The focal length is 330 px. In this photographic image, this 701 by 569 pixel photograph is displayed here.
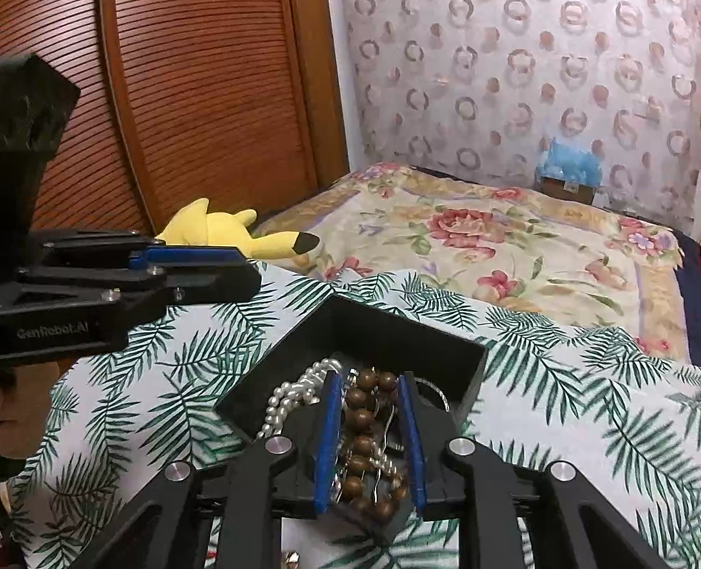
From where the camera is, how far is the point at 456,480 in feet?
0.218

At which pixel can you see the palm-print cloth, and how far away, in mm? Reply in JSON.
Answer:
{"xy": [587, 396], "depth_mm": 200}

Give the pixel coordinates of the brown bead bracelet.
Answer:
(366, 433)

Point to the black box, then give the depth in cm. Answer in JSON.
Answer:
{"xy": [458, 363], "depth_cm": 20.7}

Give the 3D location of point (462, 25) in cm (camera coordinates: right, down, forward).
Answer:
(59.6, -147.7, 137.5)

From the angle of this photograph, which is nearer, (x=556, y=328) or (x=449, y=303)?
(x=556, y=328)

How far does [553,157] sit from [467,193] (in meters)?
0.802

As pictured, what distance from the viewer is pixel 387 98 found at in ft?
6.321

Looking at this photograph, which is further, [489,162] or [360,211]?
[489,162]

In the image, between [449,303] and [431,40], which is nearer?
[449,303]

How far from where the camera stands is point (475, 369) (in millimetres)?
199

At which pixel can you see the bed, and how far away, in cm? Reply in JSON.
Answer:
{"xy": [480, 228], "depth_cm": 99.0}

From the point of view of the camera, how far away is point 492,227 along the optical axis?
3.248 feet

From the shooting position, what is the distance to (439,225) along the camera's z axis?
1.036 m

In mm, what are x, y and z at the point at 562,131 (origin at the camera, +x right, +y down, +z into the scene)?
(1145, -865, 1421)

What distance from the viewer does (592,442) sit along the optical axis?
170 millimetres

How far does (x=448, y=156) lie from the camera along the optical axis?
192.8 cm

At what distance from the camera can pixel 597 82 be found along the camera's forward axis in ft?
3.710

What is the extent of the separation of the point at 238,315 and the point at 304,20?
4.277ft

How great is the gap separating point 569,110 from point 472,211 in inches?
41.15

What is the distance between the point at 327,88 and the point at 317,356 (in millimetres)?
2135
